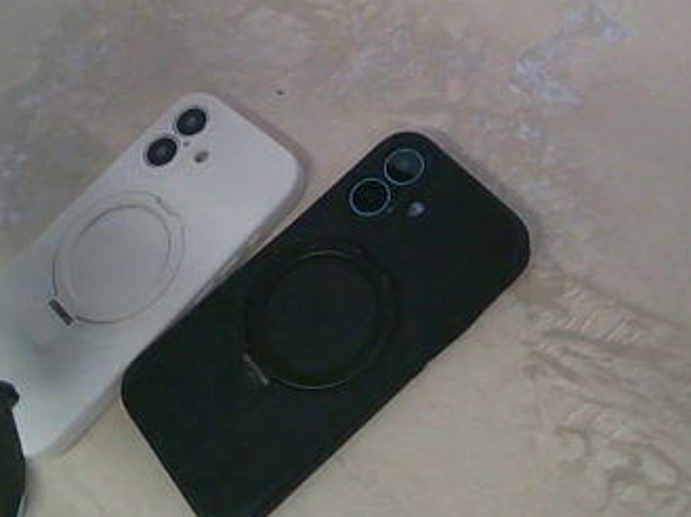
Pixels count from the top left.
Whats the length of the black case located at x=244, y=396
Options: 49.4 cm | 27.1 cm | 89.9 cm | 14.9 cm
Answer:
14.9 cm
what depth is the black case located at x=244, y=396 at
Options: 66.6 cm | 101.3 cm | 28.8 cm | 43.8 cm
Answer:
28.8 cm
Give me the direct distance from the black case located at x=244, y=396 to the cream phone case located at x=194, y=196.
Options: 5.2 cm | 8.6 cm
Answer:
8.6 cm
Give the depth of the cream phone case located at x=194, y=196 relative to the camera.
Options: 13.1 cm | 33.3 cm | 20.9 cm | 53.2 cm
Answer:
33.3 cm
